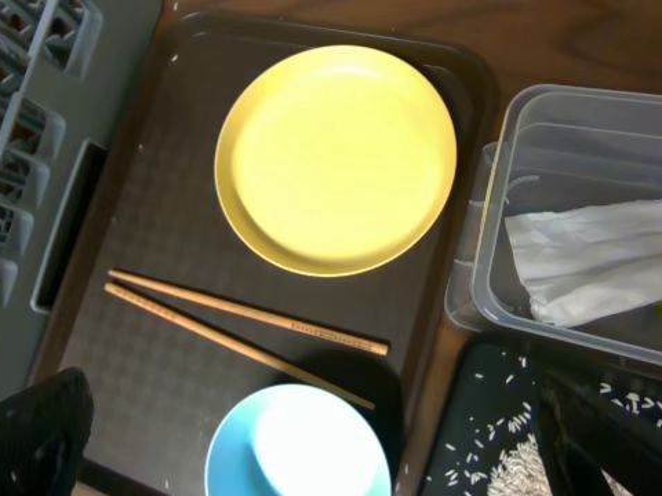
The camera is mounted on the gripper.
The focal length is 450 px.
Q1. The surface at (578, 449) is how far from the camera, in inches?
A1. About 3.1 inches

Q2. Between the surface at (90, 230) and the surface at (578, 449), how far is it, in inches?
A2. About 15.5 inches

Q3. What is the depth value of the surface at (162, 150), in inches?
A3. About 15.3 inches

Q4. The surface at (90, 230) farther than the surface at (579, 163) by, in inches?
A4. About 2.2 inches

Q5. What's the z-distance of the surface at (76, 33) from the camera, in inches?
A5. About 13.5 inches

Q6. Is the separation between the surface at (57, 166) and the camera under 6 inches?
A6. No

Q7. In the actual world, the surface at (510, 476) is how far from the surface at (162, 150), in inches?
A7. About 14.6 inches

Q8. Estimate the real-world distance between the surface at (579, 163) and the surface at (76, 33). I need it in inches.
A8. About 15.4 inches

